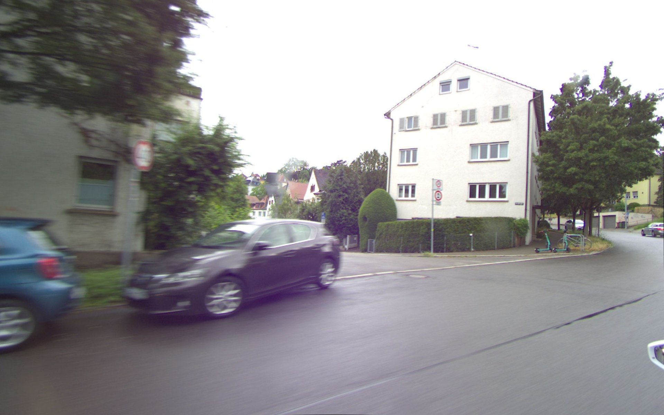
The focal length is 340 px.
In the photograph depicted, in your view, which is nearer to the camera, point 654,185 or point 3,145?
point 3,145

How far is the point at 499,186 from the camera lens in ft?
94.7

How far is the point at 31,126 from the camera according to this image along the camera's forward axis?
873 centimetres

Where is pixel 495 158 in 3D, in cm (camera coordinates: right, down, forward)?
(1211, -371, 2567)

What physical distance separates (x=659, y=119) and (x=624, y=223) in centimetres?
4630

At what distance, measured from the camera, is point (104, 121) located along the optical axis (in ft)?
31.3

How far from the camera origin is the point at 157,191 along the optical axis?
11647mm

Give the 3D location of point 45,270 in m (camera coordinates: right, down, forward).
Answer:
(-3.48, 0.70, 4.10)

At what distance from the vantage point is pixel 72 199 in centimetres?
925

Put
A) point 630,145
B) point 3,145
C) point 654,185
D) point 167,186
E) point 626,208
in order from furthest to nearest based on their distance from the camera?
1. point 654,185
2. point 626,208
3. point 630,145
4. point 167,186
5. point 3,145

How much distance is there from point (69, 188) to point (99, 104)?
14.3ft

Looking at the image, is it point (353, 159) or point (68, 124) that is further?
point (353, 159)

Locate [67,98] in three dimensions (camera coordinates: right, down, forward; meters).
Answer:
(-4.90, -1.96, 6.24)

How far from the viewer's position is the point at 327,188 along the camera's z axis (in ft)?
116

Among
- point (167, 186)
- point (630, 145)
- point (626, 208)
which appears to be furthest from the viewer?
point (626, 208)

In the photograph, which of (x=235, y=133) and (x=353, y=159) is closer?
(x=235, y=133)

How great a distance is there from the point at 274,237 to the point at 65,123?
276 inches

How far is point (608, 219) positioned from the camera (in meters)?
61.1

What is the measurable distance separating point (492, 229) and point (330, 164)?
79.9 ft

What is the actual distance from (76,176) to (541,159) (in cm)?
2494

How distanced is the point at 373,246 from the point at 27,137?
21.6 meters

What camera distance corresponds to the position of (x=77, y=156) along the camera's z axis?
366 inches

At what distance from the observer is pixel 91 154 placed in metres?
9.35
